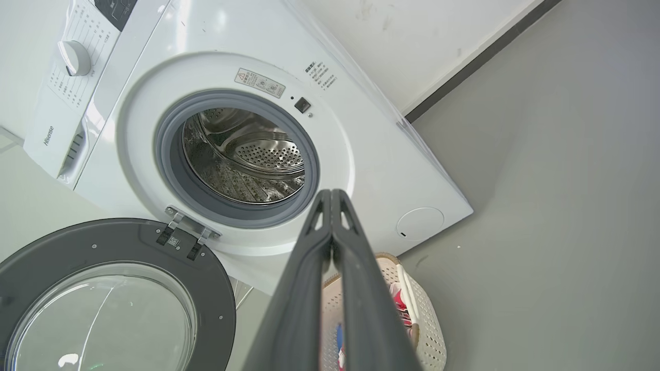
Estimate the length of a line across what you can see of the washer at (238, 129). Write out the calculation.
True size ≈ 83.5 cm
Opposite edges: (58, 37), (439, 231)
Apparent size = sqrt((439 - 58)^2 + (231 - 37)^2) = 428 px
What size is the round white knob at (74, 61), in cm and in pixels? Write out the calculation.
True size ≈ 5.6 cm
Opposite edges: (73, 40), (75, 76)
Apparent size = sqrt((75 - 73)^2 + (76 - 40)^2) = 36 px
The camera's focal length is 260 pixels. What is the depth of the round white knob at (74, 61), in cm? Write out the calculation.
Distance from the camera = focal length * true size / apparent size = 260 * 5.6 / 36 = 40.4 cm
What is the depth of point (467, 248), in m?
0.586
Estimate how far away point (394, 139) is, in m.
0.478
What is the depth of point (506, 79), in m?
0.811
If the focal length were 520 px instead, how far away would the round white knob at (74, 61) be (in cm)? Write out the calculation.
Distance from the camera = focal length * true size / apparent size = 520 * 5.6 / 36 = 80.9 cm
